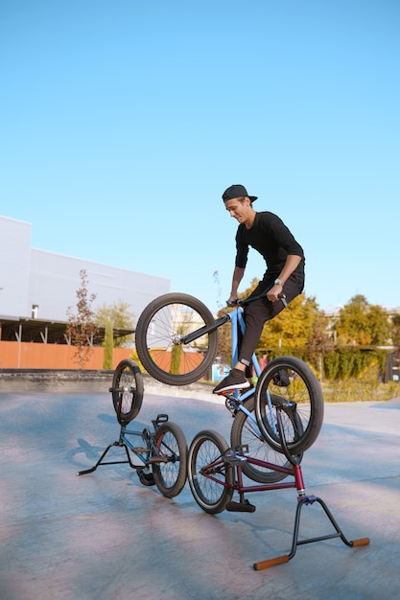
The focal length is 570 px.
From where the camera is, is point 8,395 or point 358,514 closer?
point 358,514

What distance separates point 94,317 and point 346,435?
50.5 meters

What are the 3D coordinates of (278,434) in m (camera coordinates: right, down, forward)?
(0.57, 0.98, 4.14)

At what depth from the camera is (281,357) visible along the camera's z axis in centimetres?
413

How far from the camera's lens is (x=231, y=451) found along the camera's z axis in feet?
14.4

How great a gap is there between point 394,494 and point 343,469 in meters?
1.22

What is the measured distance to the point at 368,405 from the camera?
16391 mm

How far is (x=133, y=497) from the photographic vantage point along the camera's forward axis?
16.2 ft

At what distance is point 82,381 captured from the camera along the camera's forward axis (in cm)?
1506

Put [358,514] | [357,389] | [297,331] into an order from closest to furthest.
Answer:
[358,514] → [357,389] → [297,331]

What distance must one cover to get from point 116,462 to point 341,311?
65.5 metres

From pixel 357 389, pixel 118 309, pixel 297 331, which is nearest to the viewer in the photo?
pixel 357 389

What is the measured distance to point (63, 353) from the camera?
122 ft

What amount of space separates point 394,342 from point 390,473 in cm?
4125

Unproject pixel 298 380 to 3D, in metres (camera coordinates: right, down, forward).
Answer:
(0.76, 0.62, 4.36)

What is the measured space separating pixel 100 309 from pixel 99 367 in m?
23.6

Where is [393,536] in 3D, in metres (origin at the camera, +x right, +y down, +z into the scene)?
(1.30, 1.59, 3.81)

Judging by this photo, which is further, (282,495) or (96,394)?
(96,394)

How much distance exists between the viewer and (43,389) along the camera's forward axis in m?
14.5

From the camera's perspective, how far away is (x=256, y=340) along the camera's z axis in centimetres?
471

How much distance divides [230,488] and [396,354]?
33678mm

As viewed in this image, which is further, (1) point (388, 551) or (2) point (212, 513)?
(2) point (212, 513)

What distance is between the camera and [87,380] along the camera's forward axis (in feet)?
49.6
